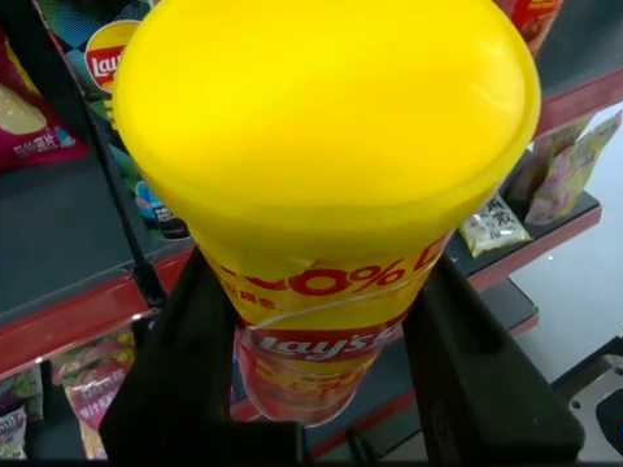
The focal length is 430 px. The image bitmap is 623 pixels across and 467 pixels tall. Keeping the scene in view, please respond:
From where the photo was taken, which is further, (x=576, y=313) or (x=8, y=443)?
(x=576, y=313)

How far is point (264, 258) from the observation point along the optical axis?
0.202 ft

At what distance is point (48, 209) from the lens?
1.220 ft

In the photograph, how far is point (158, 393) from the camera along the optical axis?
0.069 m

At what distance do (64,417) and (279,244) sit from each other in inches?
29.58

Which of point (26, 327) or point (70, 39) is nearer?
point (70, 39)

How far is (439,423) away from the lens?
0.084 metres

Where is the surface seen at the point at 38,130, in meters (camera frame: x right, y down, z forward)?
(-0.265, -0.100, 0.391)

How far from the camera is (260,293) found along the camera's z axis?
0.244 ft

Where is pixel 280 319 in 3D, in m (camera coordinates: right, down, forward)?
(-0.006, 0.017, 0.082)

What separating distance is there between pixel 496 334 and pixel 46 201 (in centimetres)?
41.2

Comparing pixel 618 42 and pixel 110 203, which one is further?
pixel 618 42

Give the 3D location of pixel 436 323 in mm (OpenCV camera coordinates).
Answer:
(25, 18, 87)

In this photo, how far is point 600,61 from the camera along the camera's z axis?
0.501 metres

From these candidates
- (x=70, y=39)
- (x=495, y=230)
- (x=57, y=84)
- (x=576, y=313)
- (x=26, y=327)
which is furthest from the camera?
(x=576, y=313)

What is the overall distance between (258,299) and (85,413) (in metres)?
0.684

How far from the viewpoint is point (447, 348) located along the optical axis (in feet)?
0.267

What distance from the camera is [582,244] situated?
5.364ft

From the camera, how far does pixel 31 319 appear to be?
30.3 cm

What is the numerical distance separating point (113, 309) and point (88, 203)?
11.3 centimetres

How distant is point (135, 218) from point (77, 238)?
51 millimetres

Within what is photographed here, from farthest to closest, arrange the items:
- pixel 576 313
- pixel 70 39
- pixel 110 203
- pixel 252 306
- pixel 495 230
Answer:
pixel 576 313
pixel 495 230
pixel 110 203
pixel 70 39
pixel 252 306

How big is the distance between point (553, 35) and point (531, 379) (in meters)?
0.598
